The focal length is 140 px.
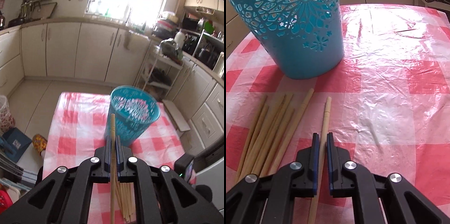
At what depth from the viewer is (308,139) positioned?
0.136 m

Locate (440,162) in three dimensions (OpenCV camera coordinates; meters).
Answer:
(0.093, 0.046, 0.099)

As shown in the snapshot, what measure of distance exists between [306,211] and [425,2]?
0.948 meters

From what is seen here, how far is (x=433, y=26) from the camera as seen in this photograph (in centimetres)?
20.0

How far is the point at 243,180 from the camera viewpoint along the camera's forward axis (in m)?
0.058

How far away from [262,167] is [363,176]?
10.6 centimetres

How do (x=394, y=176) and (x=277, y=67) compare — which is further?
(x=277, y=67)

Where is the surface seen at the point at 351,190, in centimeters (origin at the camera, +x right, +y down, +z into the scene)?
(0.8, 4.2, 6.8)

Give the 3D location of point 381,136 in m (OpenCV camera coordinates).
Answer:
(0.040, 0.022, 0.126)

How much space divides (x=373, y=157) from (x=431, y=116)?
0.236 ft

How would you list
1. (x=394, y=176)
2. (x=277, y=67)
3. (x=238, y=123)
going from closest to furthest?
(x=394, y=176), (x=238, y=123), (x=277, y=67)

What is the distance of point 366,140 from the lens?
0.415 feet

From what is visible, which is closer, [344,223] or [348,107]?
[344,223]

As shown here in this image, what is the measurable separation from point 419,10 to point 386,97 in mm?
274

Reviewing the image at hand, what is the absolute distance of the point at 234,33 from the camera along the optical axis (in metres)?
0.901

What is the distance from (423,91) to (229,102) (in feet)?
0.909

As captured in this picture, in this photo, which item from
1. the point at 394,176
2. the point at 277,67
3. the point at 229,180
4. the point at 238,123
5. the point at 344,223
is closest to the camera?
the point at 394,176

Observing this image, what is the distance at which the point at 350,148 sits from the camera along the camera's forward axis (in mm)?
125

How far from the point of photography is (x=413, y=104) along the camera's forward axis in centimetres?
13.5

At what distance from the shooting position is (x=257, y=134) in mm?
148

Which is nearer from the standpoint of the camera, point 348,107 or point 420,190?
point 420,190

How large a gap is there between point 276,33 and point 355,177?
0.138m

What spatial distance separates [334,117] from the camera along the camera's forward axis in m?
0.145
